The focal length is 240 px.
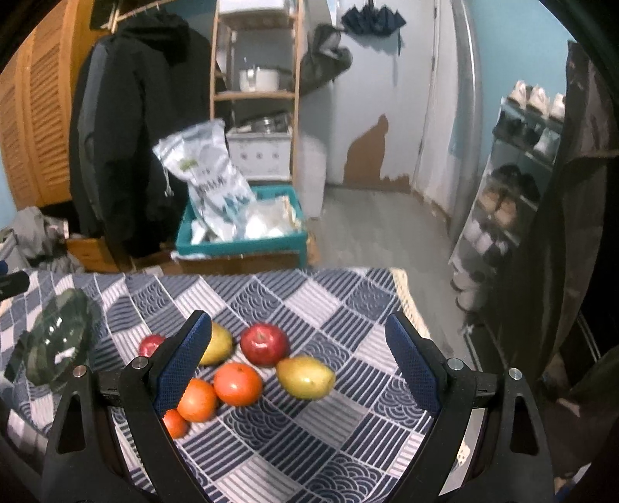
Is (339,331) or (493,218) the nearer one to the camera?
(339,331)

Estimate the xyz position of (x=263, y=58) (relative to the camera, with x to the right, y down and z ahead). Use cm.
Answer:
(-15.4, -83.6, 78.3)

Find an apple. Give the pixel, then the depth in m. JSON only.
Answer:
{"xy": [265, 344], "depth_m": 0.310}

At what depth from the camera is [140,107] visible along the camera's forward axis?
1.564 feet

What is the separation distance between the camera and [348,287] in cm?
44.0

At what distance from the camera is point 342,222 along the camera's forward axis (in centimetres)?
134.0

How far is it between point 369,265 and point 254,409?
89.3 cm

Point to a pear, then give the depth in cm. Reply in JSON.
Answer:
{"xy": [305, 377], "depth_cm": 26.9}

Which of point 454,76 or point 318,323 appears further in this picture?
point 454,76

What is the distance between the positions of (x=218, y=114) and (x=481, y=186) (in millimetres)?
1126

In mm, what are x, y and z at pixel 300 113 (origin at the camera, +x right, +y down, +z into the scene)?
(6, -621, 964)

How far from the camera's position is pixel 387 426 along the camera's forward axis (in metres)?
0.244

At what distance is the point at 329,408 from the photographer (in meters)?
0.281

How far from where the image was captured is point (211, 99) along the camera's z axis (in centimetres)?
64.7

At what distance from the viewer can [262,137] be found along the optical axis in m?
0.715

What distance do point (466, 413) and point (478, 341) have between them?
928 millimetres

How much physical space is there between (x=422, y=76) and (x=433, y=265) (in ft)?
4.297

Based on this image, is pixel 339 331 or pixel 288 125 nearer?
pixel 339 331

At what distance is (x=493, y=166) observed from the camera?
28.15 inches
